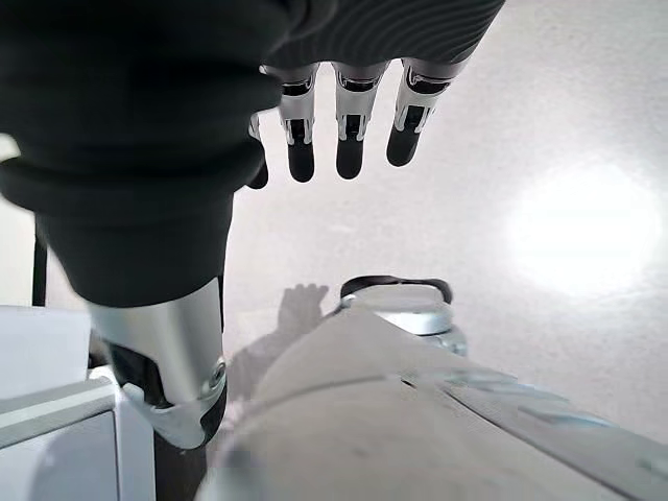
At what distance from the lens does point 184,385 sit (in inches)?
2.83

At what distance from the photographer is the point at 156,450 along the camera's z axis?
63.1cm

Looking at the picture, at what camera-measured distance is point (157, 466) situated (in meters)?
0.625

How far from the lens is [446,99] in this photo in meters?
0.683

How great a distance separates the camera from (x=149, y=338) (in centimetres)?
6.2

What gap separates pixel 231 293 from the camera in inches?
33.03
